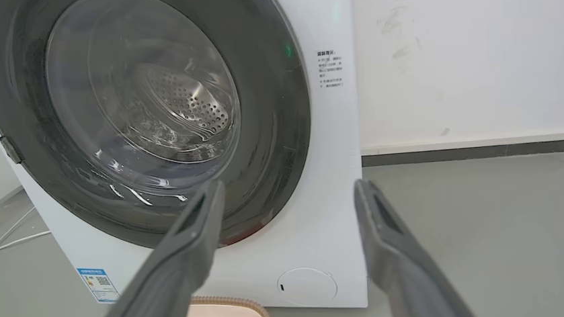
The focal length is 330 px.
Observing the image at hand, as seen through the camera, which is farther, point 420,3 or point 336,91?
point 420,3

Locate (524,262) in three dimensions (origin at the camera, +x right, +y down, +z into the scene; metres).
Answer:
(0.521, 0.223, 0.701)

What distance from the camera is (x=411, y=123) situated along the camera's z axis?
1054 millimetres

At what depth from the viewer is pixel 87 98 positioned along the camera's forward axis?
53.8 centimetres

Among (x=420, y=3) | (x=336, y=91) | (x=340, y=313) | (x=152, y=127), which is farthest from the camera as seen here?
(x=420, y=3)

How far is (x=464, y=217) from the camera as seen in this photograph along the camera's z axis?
853 millimetres

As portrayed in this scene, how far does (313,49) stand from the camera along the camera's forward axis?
1.363 feet

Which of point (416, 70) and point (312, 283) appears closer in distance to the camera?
point (312, 283)

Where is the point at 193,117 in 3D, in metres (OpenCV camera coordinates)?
(-0.142, -0.066, 0.535)

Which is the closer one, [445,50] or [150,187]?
[150,187]

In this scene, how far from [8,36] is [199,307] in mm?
498

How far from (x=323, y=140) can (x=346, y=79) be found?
0.090m

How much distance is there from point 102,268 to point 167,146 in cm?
32.7

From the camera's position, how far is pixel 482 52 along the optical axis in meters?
0.933

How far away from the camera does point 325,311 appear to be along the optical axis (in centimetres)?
68.3

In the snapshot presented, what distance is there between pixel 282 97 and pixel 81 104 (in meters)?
0.356

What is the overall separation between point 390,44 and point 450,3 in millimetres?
178

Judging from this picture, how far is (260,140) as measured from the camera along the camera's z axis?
0.445 m

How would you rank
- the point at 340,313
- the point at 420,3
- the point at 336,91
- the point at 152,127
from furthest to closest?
the point at 420,3
the point at 340,313
the point at 152,127
the point at 336,91

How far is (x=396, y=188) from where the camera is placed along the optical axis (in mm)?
1012

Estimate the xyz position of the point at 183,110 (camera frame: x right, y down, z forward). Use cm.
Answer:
(-15.6, -7.7, 53.1)

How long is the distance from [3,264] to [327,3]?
123.0 centimetres

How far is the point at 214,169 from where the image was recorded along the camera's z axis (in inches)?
21.27
